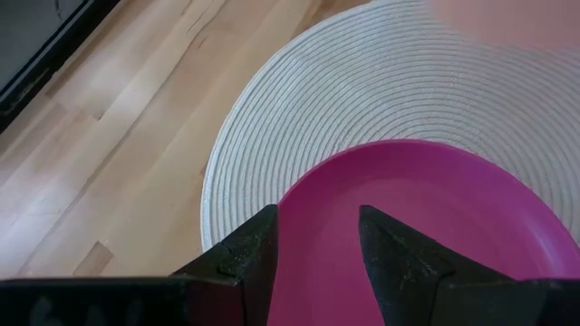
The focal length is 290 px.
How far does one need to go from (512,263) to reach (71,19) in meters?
0.477

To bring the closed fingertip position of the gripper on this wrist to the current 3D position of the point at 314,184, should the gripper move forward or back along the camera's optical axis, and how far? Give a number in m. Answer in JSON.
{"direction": "forward", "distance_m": 0.103}

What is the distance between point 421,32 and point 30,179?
0.401m

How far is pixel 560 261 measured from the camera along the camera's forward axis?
17.1 centimetres

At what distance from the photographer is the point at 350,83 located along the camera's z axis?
0.256 m

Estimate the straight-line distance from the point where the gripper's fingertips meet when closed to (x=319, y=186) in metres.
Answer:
0.105

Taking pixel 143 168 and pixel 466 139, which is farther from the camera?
pixel 143 168

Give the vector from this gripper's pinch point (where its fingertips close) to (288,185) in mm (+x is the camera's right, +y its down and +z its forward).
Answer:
(-13, -3, 127)

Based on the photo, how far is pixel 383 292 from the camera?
0.273 ft

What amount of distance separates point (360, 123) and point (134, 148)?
0.210 meters

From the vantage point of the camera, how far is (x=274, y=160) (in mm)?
245

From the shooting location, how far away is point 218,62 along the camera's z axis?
29.3cm

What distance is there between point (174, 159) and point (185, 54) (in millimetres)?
117

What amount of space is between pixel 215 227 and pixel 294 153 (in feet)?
0.289

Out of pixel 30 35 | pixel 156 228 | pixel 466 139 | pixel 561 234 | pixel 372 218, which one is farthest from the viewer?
pixel 30 35

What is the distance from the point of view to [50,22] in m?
0.337

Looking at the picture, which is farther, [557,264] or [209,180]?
[209,180]

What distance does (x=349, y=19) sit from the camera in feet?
0.912

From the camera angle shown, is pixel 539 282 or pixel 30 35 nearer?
pixel 539 282

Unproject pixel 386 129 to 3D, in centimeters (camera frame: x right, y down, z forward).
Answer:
(7.6, -3.0, 23.8)

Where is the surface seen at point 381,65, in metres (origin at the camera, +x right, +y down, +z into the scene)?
(0.078, -0.088, 0.257)

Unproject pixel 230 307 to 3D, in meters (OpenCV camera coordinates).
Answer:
(-0.011, 0.025, 0.051)

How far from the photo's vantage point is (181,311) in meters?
0.036

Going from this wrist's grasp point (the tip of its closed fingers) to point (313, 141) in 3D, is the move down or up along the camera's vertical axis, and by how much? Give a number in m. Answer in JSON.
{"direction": "up", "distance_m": 0.039}

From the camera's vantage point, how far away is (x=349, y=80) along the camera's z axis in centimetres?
25.8

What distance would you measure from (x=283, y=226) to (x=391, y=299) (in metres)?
0.132

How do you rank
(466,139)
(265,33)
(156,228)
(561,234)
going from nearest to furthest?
1. (561,234)
2. (466,139)
3. (156,228)
4. (265,33)
